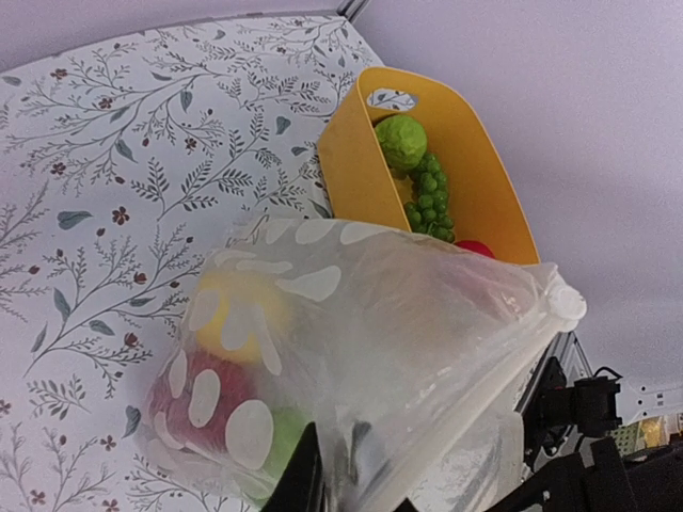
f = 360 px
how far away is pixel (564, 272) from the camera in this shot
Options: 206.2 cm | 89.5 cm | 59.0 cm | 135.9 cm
59.0 cm
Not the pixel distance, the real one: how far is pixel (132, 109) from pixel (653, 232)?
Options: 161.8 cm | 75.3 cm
75.3 cm
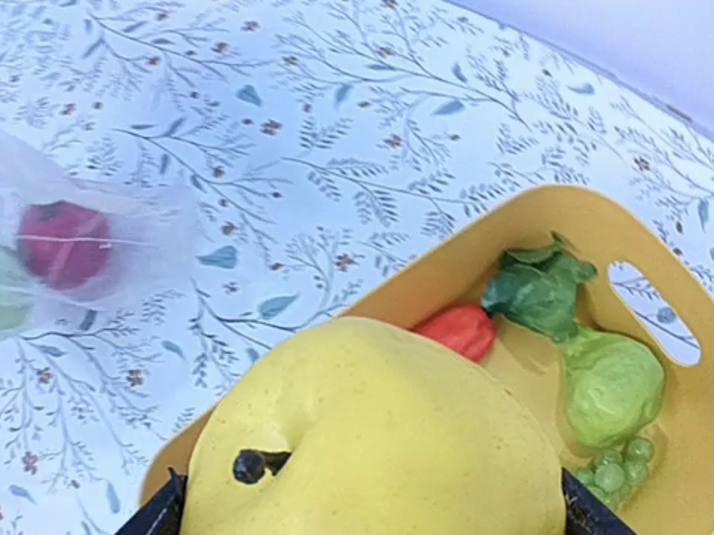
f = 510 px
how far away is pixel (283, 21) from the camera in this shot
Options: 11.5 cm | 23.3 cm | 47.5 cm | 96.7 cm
47.5 cm
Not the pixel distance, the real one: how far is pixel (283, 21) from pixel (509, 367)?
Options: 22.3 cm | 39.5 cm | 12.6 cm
39.5 cm
